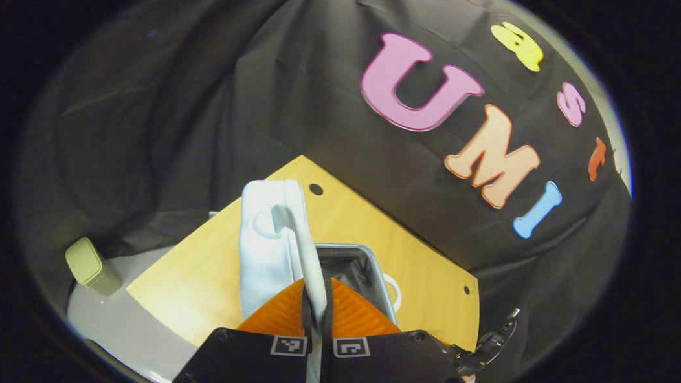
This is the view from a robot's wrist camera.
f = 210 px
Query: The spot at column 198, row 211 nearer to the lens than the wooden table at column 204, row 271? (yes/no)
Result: No.
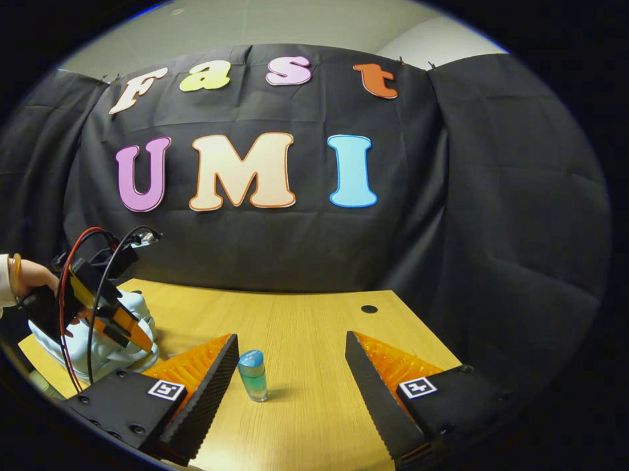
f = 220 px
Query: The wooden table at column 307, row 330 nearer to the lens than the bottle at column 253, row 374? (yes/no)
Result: No.
